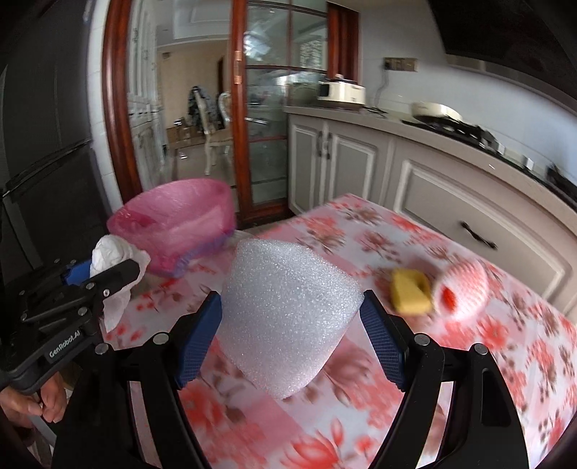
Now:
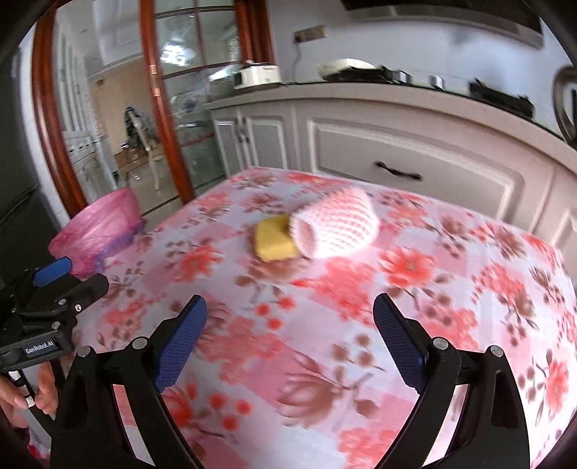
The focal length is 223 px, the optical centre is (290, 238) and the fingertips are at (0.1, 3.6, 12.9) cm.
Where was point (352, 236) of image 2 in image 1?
[473, 306]
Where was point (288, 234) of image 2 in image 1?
[429, 295]
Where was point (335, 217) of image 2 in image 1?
[469, 290]
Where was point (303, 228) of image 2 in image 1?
[446, 295]
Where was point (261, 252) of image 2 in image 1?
[402, 306]
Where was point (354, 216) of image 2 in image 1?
[479, 290]
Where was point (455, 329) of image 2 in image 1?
[515, 386]
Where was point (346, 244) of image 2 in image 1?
[468, 312]
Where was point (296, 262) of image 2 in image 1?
[423, 319]
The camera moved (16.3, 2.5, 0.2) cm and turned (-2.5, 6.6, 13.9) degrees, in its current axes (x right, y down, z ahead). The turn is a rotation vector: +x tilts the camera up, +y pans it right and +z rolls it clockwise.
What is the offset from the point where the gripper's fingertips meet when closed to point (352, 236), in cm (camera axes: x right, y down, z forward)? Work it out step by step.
Match in image 1: (473, 306)
Lens distortion: too large to triangulate
Depth by eye ≈ 24.0 cm
Right of the camera = (x - centre x) × depth / focal length = (352 - 290) × 24.0 / 223 = 6.7 cm
Down from the camera = (y - centre y) × depth / focal length = (236 - 238) × 24.0 / 223 = -0.2 cm
From the fingertips = (right, down, depth) - fingertips = (6.7, -0.2, 24.0) - (0.1, 3.6, 12.9) = (6.6, -3.8, 11.1) cm
If I closed now, would that point be between the fingertips? no
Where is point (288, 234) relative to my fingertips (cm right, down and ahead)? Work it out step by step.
Match in image 1: (429, 295)
Lens distortion: too large to triangulate
Depth by eye ≈ 26.8 cm
Right of the camera = (x - centre x) × depth / focal length = (288 - 290) × 26.8 / 223 = -0.2 cm
Down from the camera = (y - centre y) × depth / focal length = (234 - 238) × 26.8 / 223 = -0.5 cm
From the fingertips = (right, down, depth) - fingertips = (-0.2, -0.5, 26.8) - (0.1, 3.6, 12.9) = (-0.3, -4.1, 13.9) cm
If I closed now, would that point be between the fingertips? no
